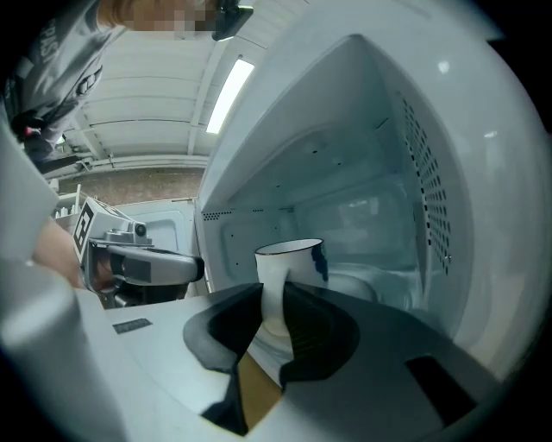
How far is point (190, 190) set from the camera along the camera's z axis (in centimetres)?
264.2

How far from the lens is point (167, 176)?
2.361 m

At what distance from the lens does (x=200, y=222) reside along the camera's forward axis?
0.781 ft

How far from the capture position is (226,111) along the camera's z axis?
4.765 ft

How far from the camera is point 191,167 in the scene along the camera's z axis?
102.91 inches

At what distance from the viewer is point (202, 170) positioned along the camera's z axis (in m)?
2.843

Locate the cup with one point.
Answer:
(290, 259)

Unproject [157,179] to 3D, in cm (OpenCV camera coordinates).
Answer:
(-246.7, -85.7, 222.3)

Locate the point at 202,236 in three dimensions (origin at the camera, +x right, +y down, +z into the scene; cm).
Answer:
(-13.5, 3.2, 23.6)

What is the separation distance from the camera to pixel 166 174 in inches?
92.65

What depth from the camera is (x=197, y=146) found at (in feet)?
8.186

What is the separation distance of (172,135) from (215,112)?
1.301 metres
